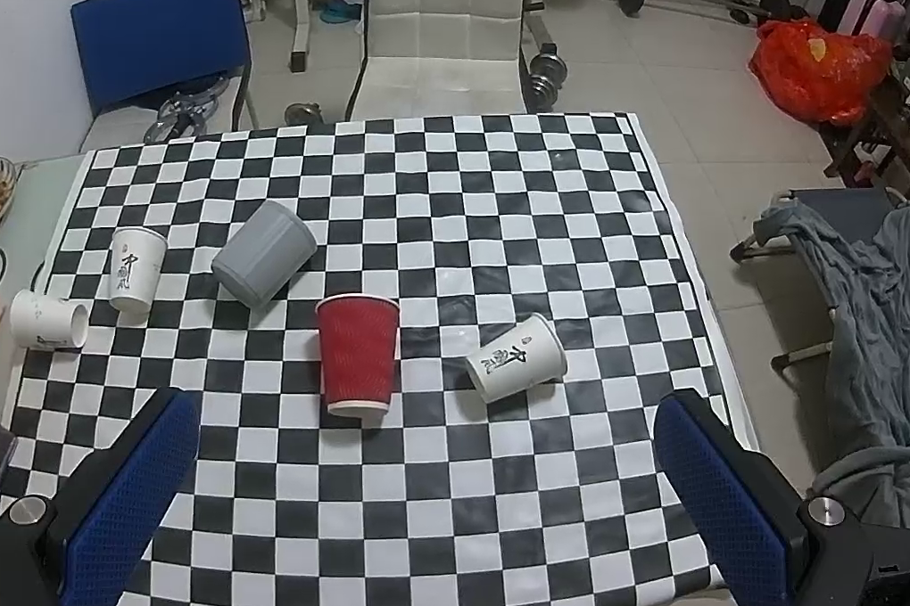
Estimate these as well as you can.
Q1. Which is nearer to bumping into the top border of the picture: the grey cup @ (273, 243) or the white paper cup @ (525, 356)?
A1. the grey cup

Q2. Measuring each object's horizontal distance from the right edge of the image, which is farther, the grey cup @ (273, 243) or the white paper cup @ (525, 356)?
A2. the grey cup

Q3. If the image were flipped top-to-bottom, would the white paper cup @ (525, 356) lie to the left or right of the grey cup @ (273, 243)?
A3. right

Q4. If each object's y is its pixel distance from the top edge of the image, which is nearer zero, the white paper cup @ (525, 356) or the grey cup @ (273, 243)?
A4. the grey cup

